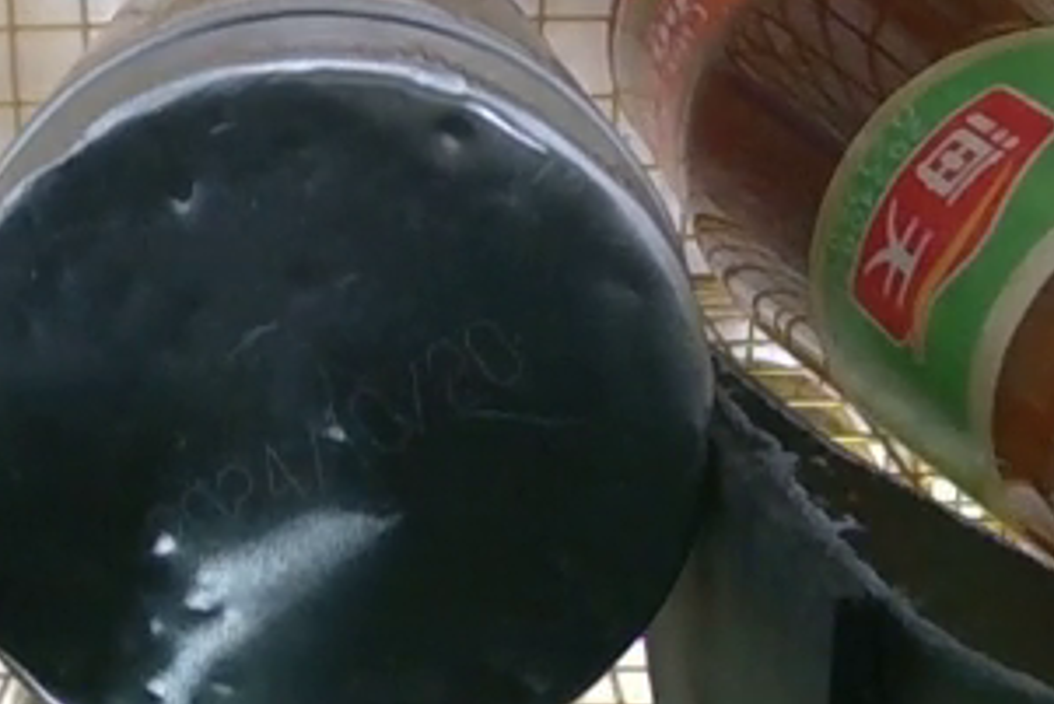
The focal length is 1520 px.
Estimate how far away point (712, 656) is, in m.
0.106
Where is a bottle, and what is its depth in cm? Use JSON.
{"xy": [309, 369], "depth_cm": 10.2}
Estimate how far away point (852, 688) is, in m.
0.078
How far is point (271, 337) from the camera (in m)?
0.102
